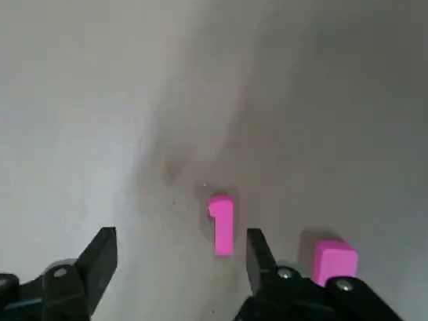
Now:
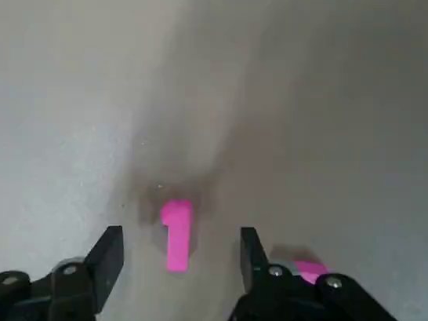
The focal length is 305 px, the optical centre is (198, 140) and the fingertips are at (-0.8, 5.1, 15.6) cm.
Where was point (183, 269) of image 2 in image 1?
[228, 253]
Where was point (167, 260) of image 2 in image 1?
[215, 247]
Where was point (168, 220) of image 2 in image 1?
[214, 213]
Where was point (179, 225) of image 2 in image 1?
[224, 216]
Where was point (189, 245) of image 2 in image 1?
[233, 232]
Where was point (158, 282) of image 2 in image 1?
[207, 266]
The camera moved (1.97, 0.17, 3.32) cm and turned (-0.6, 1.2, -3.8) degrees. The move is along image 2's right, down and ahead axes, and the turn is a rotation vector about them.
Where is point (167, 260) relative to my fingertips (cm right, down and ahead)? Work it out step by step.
Match in image 1: (215, 247)
Lens distortion: small
With the camera's turn undone = (215, 247) rotated by (0.6, -1.2, 3.8) degrees = (202, 244)
Disparity in x = 202 - 167 = 35 px
Pixels from centre = 202 - 198 = 4 px
Depth = (focal length * move right - pixels from centre * move ahead) / disparity = (305 * 1.97 - 4 * 3.32) / 35 = (600.85 - 13.28) / 35 = 587.57 / 35 = 16.8 cm
Right of the camera = (x - centre x) * depth / focal length = (167 - 198) * 16.8 / 305 = -1.7 cm
Down from the camera = (y - centre y) * depth / focal length = (260 - 140) * 16.8 / 305 = 6.6 cm
Offset = (right, down, depth) - fingertips = (-1.7, 6.6, 16.8) - (-0.8, 5.1, 15.6) = (-0.9, 1.5, 1.2) cm
Between the fingers? maybe
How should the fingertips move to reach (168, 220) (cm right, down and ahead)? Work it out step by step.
Match in image 1: (214, 213)
Lens distortion: small
With the camera's turn undone = (214, 213) rotated by (0.6, -1.2, 3.8) degrees = (203, 210)
Disparity in x = 203 - 168 = 35 px
Pixels from centre = 203 - 198 = 5 px
Depth = (focal length * move right - pixels from centre * move ahead) / disparity = (305 * 1.97 - 5 * 3.32) / 35 = (600.85 - 16.6) / 35 = 584.25 / 35 = 16.7 cm
Right of the camera = (x - centre x) * depth / focal length = (168 - 198) * 16.7 / 305 = -1.6 cm
Down from the camera = (y - centre y) * depth / focal length = (220 - 140) * 16.7 / 305 = 4.4 cm
Offset = (right, down, depth) - fingertips = (-1.6, 4.4, 16.7) - (-0.8, 5.1, 15.6) = (-0.8, -0.7, 1.1) cm
Between the fingers? maybe
